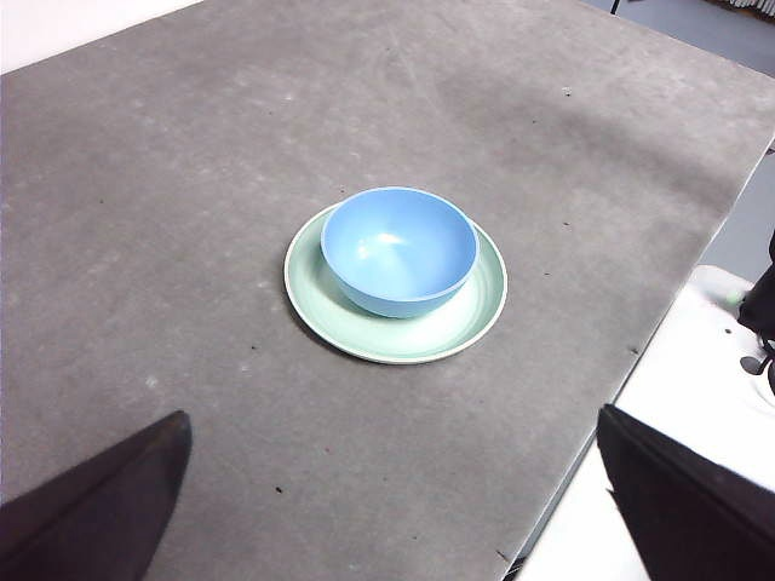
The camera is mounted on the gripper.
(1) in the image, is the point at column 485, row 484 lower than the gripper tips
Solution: yes
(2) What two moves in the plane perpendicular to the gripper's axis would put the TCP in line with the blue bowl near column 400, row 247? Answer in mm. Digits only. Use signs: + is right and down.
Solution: (2, 75)
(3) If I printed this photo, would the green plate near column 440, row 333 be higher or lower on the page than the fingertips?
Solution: higher
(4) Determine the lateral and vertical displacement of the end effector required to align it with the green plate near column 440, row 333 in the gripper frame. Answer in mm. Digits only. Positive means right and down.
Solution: (36, 130)
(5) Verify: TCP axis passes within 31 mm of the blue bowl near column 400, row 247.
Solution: no
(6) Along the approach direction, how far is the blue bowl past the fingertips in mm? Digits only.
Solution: 407
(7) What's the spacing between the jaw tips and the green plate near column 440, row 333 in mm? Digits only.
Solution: 354
